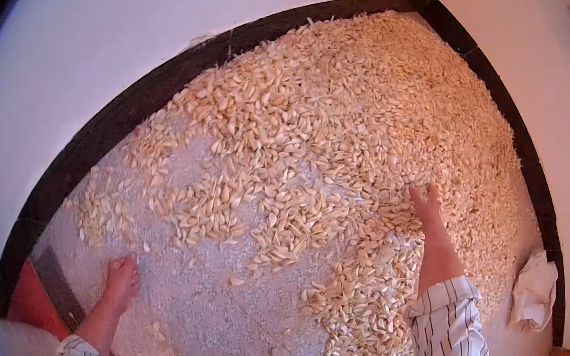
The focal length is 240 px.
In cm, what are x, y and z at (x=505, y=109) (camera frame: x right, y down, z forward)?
(87.8, -32.0, 64.1)

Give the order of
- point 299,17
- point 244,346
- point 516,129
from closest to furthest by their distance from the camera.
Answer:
point 244,346 → point 299,17 → point 516,129

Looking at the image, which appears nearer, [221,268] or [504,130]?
[221,268]

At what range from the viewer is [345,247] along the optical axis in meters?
0.485

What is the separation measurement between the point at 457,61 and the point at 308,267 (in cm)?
92.9

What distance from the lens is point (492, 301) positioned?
528mm

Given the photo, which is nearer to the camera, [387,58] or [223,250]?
[223,250]

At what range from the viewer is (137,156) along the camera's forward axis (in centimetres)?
43.9

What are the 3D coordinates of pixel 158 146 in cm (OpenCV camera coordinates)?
(-26.2, -6.8, 44.3)

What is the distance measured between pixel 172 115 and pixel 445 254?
0.587 m

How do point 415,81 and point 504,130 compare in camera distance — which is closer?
point 415,81

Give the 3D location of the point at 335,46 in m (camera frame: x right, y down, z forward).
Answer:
(0.119, -0.357, 0.567)

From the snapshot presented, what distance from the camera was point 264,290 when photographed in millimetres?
439

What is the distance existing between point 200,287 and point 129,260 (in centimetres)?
15.2

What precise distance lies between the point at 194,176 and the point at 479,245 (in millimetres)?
815

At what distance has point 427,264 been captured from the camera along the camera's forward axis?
320 mm

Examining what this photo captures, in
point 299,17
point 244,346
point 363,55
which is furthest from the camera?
point 363,55

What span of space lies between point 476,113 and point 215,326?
38.67 inches

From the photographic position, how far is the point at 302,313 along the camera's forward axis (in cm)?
43.9

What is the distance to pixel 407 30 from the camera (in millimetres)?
662

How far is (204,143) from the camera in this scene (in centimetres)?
47.5

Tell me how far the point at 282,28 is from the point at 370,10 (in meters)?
0.344

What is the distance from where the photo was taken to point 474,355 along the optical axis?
0.142m
